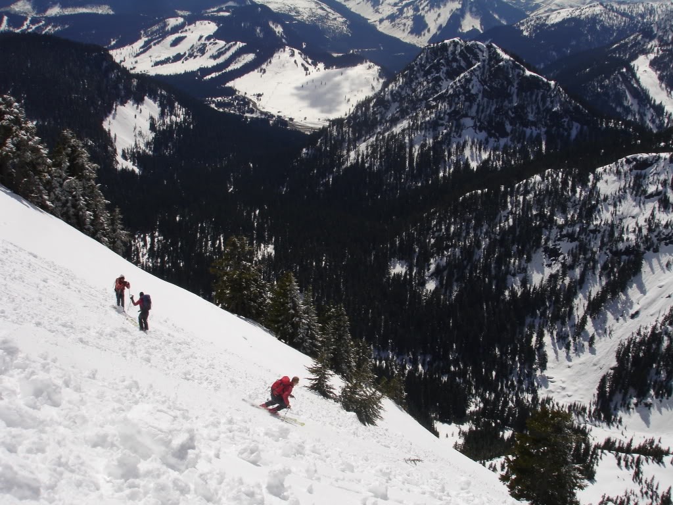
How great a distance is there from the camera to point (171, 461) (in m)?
8.85

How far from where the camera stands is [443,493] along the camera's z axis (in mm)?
16016

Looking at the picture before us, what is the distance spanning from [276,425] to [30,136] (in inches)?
1926

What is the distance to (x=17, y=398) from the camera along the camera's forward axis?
838 cm

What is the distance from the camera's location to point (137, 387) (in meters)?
12.2

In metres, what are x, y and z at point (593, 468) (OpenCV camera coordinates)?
(48.72, 40.88, 79.94)

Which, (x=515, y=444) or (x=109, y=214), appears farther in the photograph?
(x=109, y=214)

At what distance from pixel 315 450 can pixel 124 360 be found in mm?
7457

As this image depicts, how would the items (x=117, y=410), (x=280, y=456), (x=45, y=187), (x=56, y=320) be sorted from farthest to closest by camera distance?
(x=45, y=187), (x=56, y=320), (x=280, y=456), (x=117, y=410)

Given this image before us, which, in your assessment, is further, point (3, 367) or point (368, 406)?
point (368, 406)

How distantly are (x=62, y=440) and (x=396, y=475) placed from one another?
12249 millimetres

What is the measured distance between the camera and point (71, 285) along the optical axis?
923 inches

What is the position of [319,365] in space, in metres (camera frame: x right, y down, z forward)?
(-1.32, 8.54, 31.98)

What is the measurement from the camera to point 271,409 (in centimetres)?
1838

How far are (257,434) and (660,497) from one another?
90.5 meters

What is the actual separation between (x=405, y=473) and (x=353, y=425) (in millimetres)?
8385

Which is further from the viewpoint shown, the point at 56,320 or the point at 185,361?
the point at 185,361

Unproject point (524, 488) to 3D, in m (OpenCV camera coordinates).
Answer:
(13.03, 16.37, 29.33)

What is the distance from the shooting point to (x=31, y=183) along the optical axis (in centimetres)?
4525

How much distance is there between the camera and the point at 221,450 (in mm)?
10766

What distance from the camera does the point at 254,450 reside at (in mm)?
11445

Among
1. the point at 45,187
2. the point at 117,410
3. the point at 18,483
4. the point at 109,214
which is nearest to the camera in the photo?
the point at 18,483

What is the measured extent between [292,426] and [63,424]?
1004 centimetres
